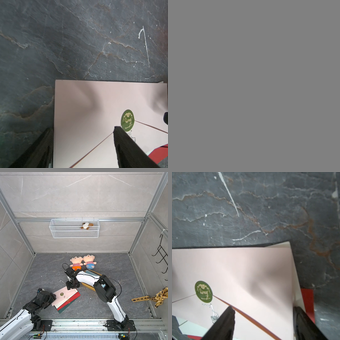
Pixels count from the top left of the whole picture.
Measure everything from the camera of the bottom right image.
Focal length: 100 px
Q: The pink envelope at pixel <242, 270> — left of the gripper or not?
A: yes
Q: How much does the wrist need to advance for the fingertips to be even with the pink envelope at pixel <242, 270>?
A: 24 millimeters
Q: Based on the hand-eye camera, up or down to aim at the pink envelope at pixel <242, 270>?
A: up
